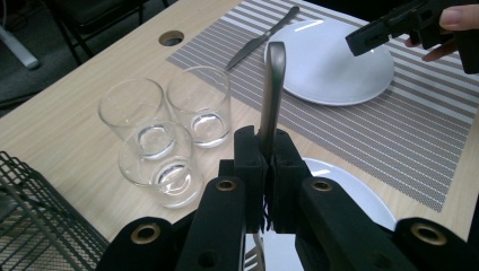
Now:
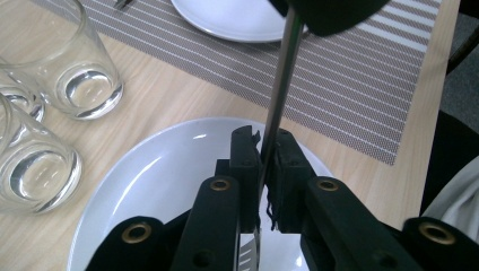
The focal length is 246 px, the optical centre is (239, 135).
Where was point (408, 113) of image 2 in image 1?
[454, 172]
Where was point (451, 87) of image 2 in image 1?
out of view
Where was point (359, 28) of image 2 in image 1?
[413, 100]
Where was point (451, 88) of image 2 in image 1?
out of view
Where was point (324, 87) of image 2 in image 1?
[382, 143]
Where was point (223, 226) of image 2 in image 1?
on the gripper
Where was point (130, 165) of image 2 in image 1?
hidden
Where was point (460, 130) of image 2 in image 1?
out of view
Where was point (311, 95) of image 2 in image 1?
[371, 148]
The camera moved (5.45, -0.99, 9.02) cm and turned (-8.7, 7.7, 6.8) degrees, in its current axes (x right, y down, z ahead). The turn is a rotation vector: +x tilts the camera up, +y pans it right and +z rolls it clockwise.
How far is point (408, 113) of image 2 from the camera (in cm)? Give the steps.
Same point in image 1: (454, 172)
Lens distortion: small
Corrected for the turn = (454, 172) rotated by (8.7, -7.7, -6.8) degrees = (401, 111)
Shift in x = 401 - 408 = -7 px, too small to triangulate
Depth ≈ 24.2 cm
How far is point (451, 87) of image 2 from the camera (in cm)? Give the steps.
Same point in image 1: out of view, so can't triangulate
Depth ≈ 103.7 cm
